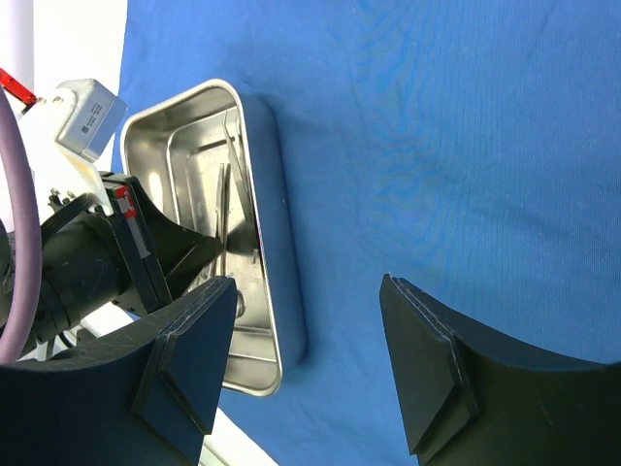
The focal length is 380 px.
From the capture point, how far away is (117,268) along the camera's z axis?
238mm

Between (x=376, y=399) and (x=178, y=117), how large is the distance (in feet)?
0.926

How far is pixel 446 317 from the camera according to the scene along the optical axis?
0.314ft

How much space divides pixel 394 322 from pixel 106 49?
1.451 ft

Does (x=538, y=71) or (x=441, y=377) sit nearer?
(x=441, y=377)

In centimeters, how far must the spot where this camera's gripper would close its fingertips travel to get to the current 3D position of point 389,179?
12.6

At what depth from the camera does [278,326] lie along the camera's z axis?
272 mm

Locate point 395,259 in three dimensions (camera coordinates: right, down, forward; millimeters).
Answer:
(58, 19, 254)

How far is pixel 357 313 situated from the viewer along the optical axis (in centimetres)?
27.5

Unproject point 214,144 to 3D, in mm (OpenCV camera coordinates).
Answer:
(-83, -78, 340)

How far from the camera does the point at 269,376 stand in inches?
12.02

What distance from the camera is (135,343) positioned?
7.9 cm

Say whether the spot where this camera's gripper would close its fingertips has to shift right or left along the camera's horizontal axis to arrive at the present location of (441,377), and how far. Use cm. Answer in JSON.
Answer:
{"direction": "right", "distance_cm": 3.2}

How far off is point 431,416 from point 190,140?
1.072 feet

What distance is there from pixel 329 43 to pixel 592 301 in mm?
221

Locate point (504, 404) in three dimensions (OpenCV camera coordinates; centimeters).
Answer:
(3.0, 2.6, 5.7)

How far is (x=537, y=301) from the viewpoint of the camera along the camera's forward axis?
0.683 ft

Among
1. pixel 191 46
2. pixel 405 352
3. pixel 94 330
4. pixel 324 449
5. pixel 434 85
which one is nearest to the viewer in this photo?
pixel 405 352

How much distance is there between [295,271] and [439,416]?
0.700 feet

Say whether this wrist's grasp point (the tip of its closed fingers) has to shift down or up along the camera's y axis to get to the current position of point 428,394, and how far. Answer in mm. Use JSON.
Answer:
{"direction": "down", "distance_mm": 22}

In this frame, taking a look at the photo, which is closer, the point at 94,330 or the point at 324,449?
the point at 324,449

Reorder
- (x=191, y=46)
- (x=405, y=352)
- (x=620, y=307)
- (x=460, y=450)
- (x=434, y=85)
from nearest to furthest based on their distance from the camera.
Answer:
(x=460, y=450) < (x=405, y=352) < (x=620, y=307) < (x=434, y=85) < (x=191, y=46)

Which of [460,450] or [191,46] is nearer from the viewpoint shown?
[460,450]

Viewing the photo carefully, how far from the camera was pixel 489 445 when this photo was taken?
6.5cm

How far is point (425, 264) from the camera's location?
0.242 m

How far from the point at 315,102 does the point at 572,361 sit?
0.784 feet

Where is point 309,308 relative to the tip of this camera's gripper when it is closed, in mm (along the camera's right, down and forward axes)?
(3, 41, 151)
